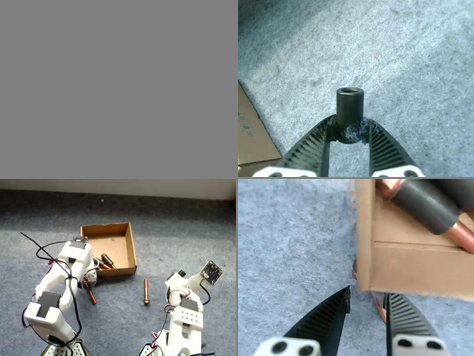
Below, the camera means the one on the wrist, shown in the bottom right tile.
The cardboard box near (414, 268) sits 90 millimeters from the camera.
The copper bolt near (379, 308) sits 151 millimeters from the camera.
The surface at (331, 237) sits 119 millimeters from the camera.
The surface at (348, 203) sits 105 millimeters from the camera.
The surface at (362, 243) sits 63 millimeters from the camera.
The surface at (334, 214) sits 110 millimeters from the camera.
